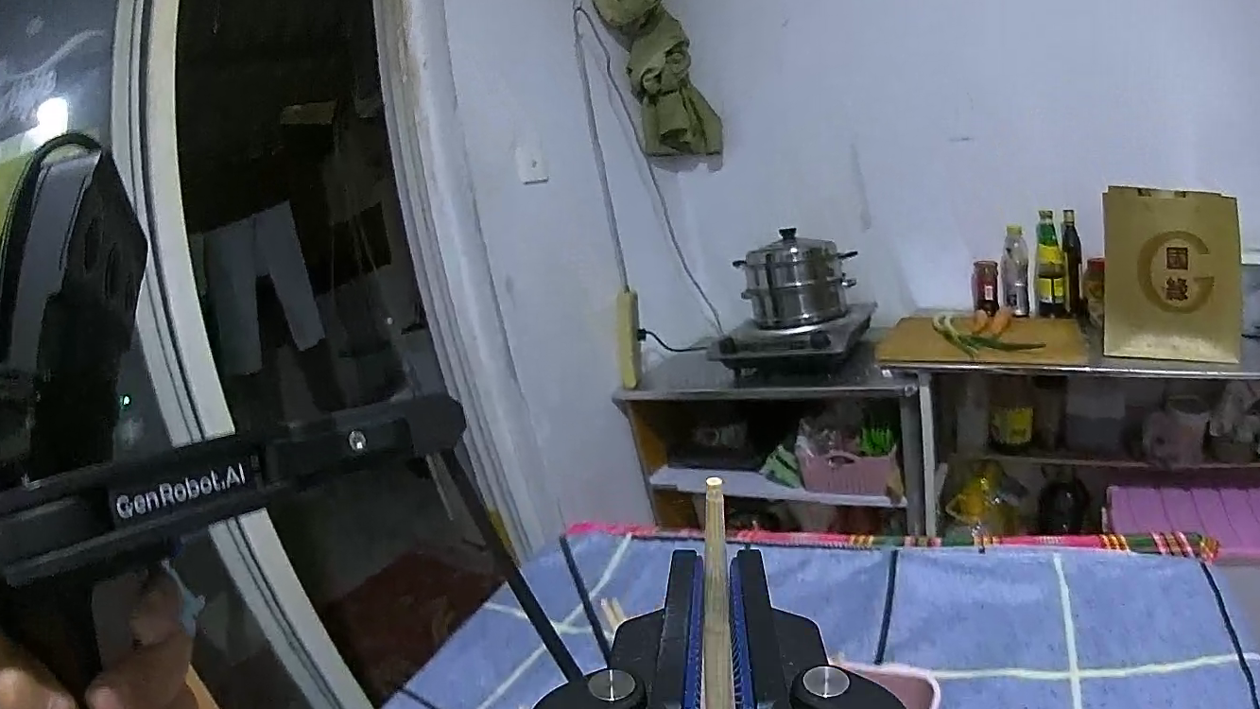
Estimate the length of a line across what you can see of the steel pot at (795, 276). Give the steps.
Real size: about 25.0 cm
Opposite edges: (745, 297), (843, 261)
Size in the image = sqrt((843 - 745)^2 + (297 - 261)^2) = 104 px
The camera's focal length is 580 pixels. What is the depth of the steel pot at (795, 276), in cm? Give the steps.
Distance = focal length * real size / size in the image = 580 * 25.0 / 104 = 139.4 cm
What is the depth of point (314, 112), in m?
2.13
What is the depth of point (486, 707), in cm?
45.8
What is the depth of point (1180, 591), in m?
0.39
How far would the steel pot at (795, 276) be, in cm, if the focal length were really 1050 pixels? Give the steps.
Distance = focal length * real size / size in the image = 1050 * 25.0 / 104 = 252.4 cm
